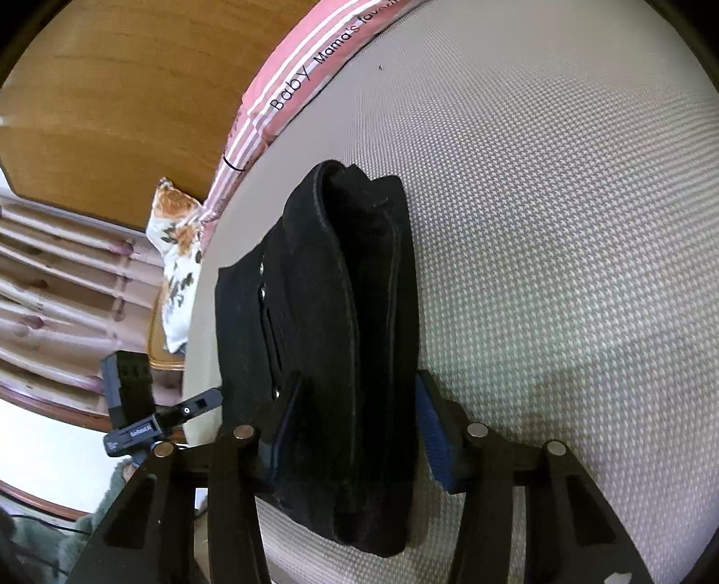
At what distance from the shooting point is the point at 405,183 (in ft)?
0.50

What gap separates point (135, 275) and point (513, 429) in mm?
1453

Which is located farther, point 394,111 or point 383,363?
point 394,111

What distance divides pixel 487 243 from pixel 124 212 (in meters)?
1.39

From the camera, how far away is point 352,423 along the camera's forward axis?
88 mm

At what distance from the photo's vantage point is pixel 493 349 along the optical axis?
90 millimetres

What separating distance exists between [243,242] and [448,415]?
15.60 inches

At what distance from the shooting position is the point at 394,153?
169 millimetres

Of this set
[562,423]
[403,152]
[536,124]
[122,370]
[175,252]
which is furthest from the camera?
[175,252]

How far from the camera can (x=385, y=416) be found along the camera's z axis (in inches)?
3.78

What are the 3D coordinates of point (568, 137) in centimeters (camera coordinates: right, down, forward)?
(8.8, -6.7, 8.0)

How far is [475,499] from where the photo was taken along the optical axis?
0.153 ft

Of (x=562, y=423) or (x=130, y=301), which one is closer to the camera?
(x=562, y=423)

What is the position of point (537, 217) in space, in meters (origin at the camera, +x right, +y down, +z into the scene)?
(0.068, -0.029, 0.088)

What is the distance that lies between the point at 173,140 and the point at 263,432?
0.90 m

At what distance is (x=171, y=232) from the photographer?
0.89 metres

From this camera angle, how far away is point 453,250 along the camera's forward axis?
0.12m
